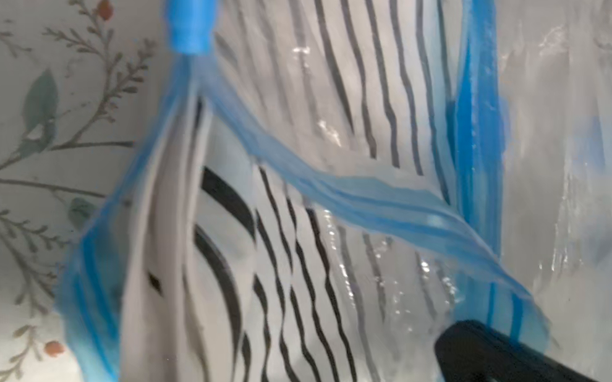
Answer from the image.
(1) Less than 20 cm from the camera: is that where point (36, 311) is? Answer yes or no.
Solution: Yes.
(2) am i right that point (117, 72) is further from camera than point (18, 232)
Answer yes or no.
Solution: Yes.
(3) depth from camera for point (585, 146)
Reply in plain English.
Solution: Looks like 42.4 cm.
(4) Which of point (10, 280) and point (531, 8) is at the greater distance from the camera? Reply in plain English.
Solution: Point (531, 8), I'd say.
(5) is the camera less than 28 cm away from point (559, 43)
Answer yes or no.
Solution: No.
